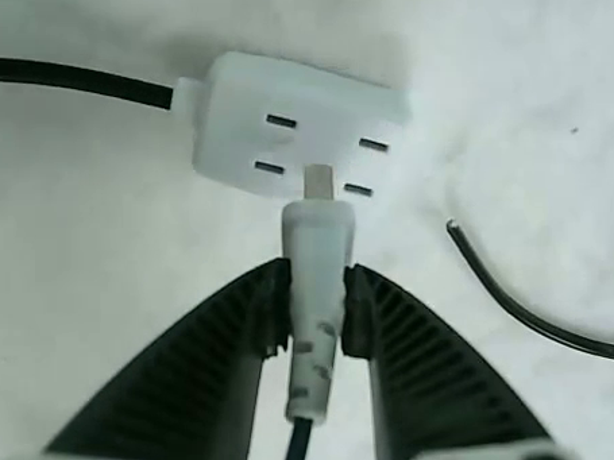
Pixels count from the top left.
Checking the two-prong plug at pixel (317, 244) against the spot at (70, 252), the one with less depth is the two-prong plug at pixel (317, 244).
The scene depth at the white outlet block at pixel (290, 124) is 16 centimetres.
The depth of the spot at (281, 185) is 17 centimetres.
In this image, the depth of the spot at (288, 6) is roughly 15 centimetres.
